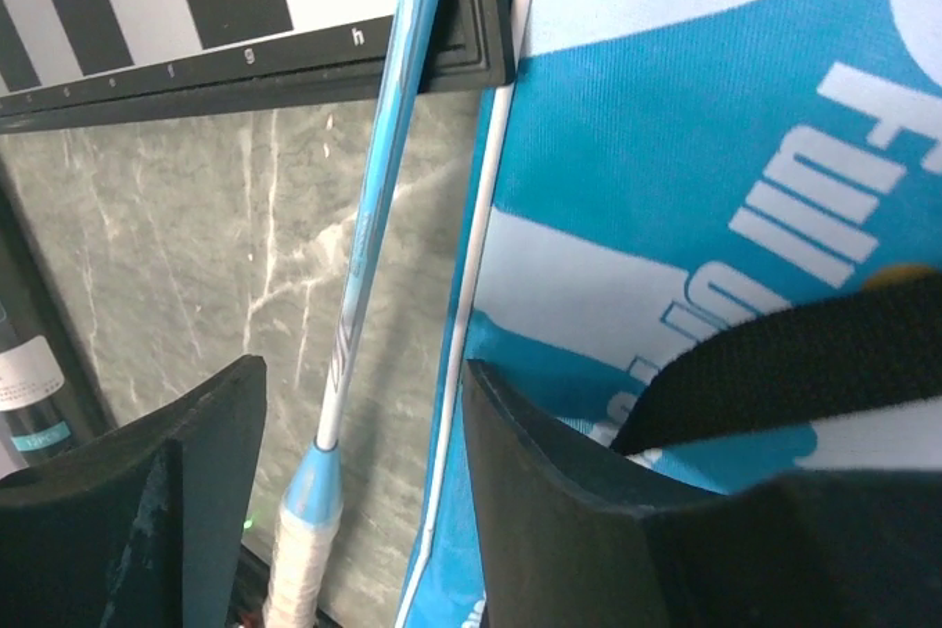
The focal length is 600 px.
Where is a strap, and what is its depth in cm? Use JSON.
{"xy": [852, 354], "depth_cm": 9.6}
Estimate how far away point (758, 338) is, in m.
0.106
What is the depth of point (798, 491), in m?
0.033
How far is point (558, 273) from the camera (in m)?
0.127
